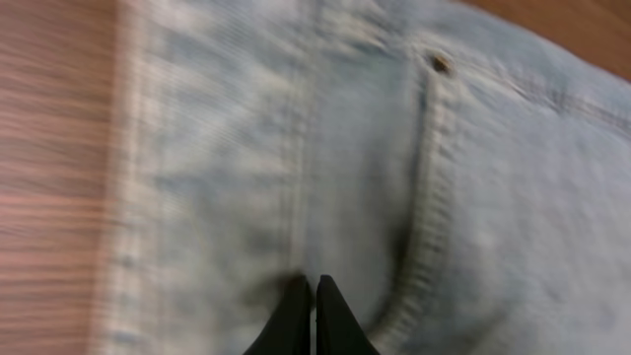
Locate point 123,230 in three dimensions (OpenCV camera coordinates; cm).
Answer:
(-5.3, 1.4, 8.8)

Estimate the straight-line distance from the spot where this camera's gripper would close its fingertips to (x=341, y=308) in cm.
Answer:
2.5

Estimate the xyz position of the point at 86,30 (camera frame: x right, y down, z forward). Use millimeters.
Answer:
(-64, -41, 88)

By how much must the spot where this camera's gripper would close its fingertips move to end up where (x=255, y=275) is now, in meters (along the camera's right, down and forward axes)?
(-0.018, -0.004, 0.004)

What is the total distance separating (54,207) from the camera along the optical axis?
0.08 meters

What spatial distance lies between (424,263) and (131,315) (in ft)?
0.33

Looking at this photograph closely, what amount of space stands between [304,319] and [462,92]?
0.368 ft

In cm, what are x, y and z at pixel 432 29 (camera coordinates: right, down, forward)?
(4.8, -6.2, 13.2)

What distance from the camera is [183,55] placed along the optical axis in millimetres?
97

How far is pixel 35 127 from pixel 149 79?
3.1 centimetres

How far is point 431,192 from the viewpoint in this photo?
0.415 feet

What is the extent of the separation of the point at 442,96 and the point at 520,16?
70 mm

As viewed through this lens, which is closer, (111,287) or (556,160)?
(111,287)

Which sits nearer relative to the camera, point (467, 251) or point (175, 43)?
point (175, 43)

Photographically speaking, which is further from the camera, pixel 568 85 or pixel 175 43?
pixel 568 85

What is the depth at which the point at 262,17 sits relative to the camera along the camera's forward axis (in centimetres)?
10.6

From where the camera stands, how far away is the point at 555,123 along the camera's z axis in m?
0.15

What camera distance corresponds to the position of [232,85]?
0.10m

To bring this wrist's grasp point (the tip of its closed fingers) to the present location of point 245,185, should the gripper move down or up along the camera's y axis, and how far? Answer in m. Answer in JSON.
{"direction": "up", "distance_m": 0.031}

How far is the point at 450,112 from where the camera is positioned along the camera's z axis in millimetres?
132

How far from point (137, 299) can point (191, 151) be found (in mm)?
44

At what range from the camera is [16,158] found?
0.08 m

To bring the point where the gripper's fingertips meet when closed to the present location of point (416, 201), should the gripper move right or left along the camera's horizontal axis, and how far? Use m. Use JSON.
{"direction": "right", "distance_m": 0.040}

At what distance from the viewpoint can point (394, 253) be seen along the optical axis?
120 millimetres

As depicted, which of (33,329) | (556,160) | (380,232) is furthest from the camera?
(556,160)

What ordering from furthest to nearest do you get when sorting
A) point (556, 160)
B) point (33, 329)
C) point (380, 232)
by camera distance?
point (556, 160), point (380, 232), point (33, 329)
